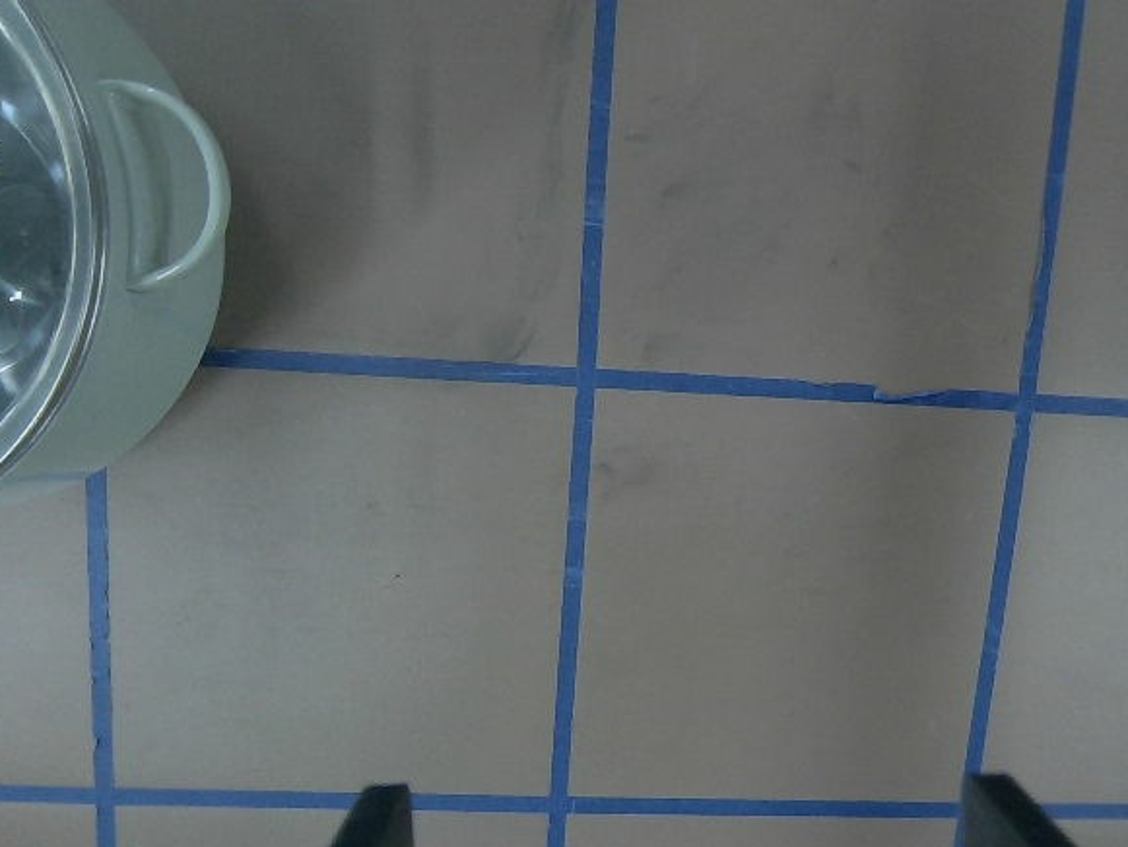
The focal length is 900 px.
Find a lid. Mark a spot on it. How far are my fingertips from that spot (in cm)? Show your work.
Where the fingertips would meet: at (680, 797), depth ≈ 16.0 cm
Lid: at (45, 241), depth ≈ 39.1 cm
Ahead = object depth − fingertip depth = 39.1 − 16.0 = 23.1 cm
Right of the fingertips ≈ -26.2 cm
Down from the fingertips ≈ -15.6 cm
Straight-line distance = √(ahead² + right² + down²) = √(23.1² + (-26.2)² + (-15.6)²) = 38.3 cm
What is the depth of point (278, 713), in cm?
47.7
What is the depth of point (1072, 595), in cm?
50.0
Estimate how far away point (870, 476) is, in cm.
47.9
